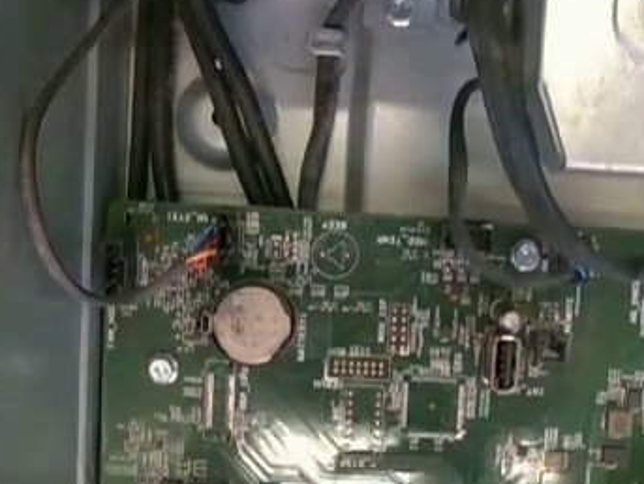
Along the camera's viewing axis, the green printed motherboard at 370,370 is twenty centimetres out.
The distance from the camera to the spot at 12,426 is sixteen centimetres.
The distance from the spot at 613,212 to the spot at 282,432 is eleven centimetres.
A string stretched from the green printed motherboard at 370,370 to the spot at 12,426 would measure nine centimetres.
